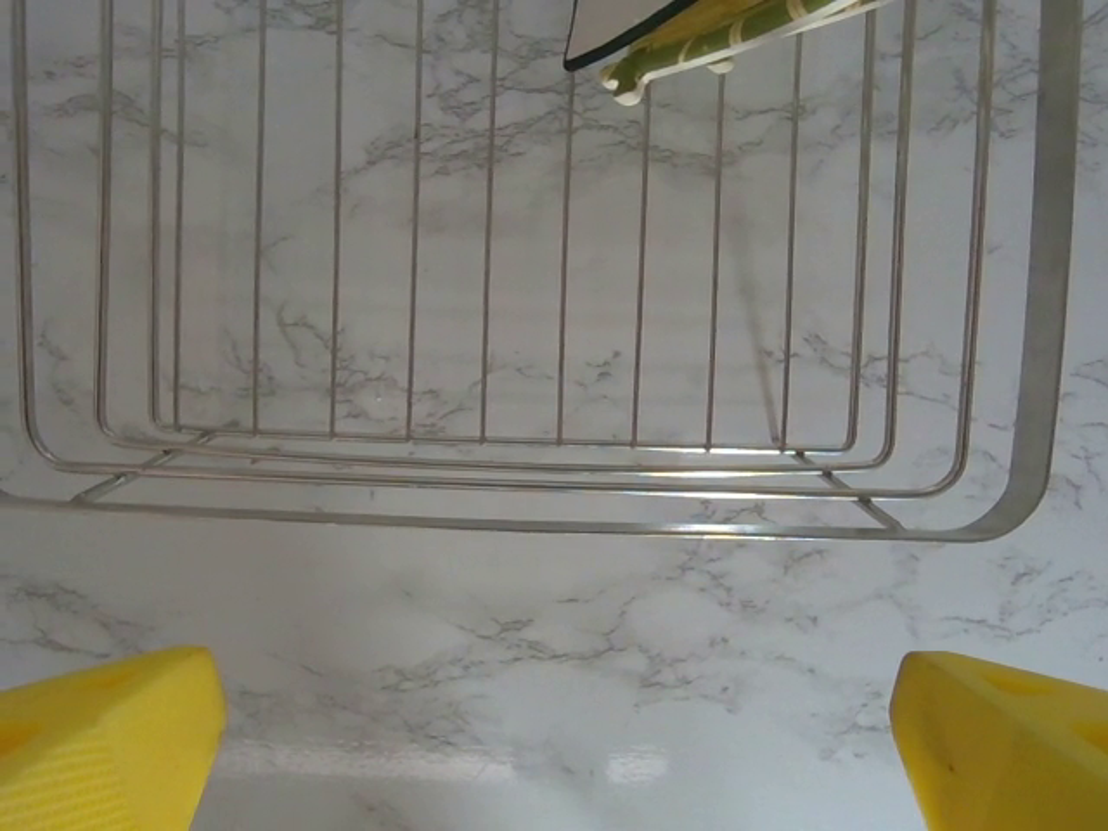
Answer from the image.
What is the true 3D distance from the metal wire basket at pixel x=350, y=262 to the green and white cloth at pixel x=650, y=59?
From the metal wire basket at pixel x=350, y=262 to the green and white cloth at pixel x=650, y=59 it is 14.5 cm.
